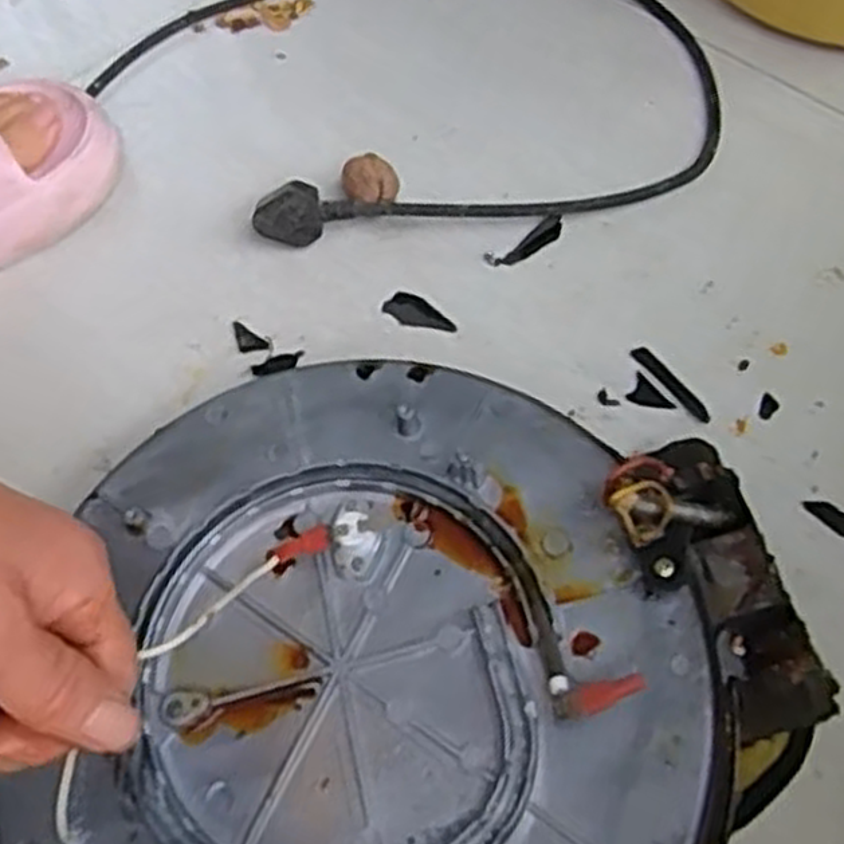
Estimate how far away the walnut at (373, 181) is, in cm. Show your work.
Opposite edges: (339, 179), (399, 179)
Real size ≈ 3.2 cm
Size in the image = 399 − 339 = 60 px
Focal length ≈ 1010 px
Depth = focal length × real size / size in the image = 1010 × 3.2 / 60 = 53.9 cm
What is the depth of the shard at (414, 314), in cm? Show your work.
Opposite edges: (381, 310), (455, 324)
Real size ≈ 3.8 cm
Size in the image = √((455 − 381)² + (324 − 310)²) = 75 px
Depth = focal length × real size / size in the image = 1010 × 3.8 / 75 = 51.2 cm
